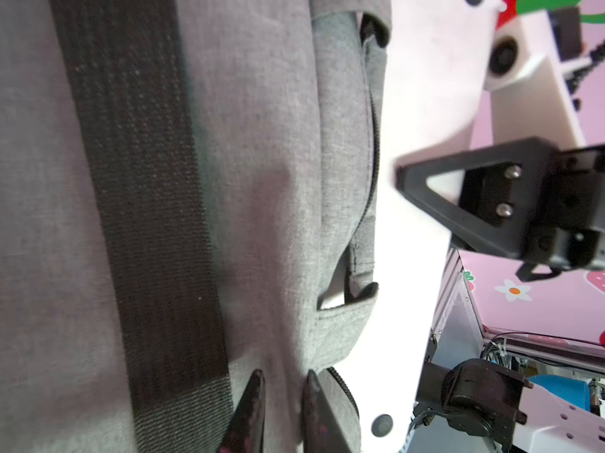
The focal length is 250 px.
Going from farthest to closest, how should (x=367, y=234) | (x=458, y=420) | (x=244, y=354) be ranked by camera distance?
(x=458, y=420), (x=367, y=234), (x=244, y=354)

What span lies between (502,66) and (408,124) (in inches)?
2.70

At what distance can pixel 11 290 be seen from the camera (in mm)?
69

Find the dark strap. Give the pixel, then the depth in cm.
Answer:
[152,197], 8.0 cm

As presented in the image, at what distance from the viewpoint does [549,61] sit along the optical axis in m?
0.140

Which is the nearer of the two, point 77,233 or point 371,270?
point 77,233

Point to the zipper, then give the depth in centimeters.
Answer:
(377, 157), 12.7 centimeters

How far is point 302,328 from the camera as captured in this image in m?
0.094

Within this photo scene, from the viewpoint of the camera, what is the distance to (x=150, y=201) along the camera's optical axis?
0.080 meters

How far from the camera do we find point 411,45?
0.133 metres

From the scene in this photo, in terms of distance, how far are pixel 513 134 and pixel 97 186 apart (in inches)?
8.53

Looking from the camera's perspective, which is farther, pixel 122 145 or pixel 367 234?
pixel 367 234

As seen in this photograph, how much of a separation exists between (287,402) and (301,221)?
0.064 meters

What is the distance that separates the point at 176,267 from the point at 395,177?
11.5cm

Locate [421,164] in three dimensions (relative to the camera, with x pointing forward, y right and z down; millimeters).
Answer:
(138, 62, -30)

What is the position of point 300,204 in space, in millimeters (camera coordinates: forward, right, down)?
(92, -1, -7)

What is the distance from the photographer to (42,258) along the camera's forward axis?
0.235 ft

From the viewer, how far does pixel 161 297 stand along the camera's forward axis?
0.284 feet

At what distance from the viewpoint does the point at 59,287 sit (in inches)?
2.94
